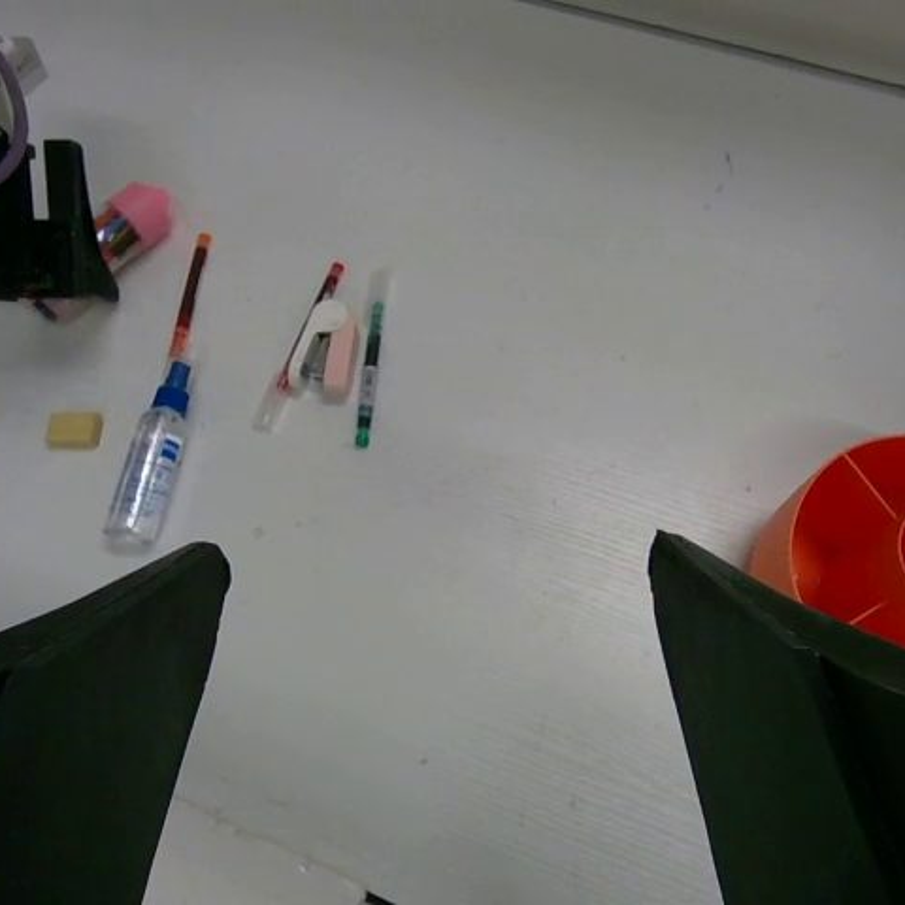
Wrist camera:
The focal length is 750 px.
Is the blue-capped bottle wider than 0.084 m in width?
no
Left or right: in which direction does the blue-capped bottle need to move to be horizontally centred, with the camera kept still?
right
